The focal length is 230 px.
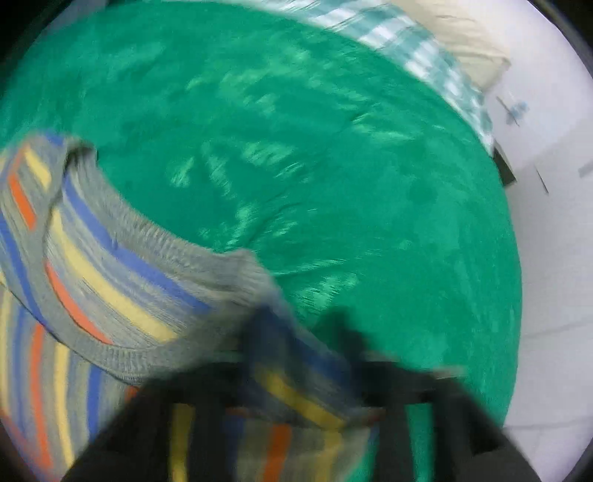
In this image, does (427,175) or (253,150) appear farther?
(427,175)

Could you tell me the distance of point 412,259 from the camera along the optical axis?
140mm

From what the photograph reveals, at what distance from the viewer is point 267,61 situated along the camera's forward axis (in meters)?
0.161

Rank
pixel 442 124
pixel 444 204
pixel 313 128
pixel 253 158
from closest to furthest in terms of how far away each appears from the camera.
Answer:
pixel 253 158 → pixel 313 128 → pixel 444 204 → pixel 442 124

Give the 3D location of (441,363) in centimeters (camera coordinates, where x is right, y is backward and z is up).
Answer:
(10.3, -12.7, -7.8)

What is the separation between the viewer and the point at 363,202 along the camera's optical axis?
138 mm

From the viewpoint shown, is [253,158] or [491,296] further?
[491,296]

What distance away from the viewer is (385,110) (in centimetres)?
20.4

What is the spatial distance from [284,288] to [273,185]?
5.5 centimetres

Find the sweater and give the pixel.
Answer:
(111, 281)

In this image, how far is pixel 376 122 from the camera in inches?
7.28

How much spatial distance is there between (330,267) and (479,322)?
167mm

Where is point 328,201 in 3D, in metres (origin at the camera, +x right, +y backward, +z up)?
(0.017, -0.128, 0.031)

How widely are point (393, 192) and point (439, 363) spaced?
5.05 inches

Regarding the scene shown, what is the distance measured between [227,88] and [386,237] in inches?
6.16

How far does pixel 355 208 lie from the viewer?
0.440 feet

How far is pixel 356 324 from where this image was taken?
4.43 inches

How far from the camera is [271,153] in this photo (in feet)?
0.410
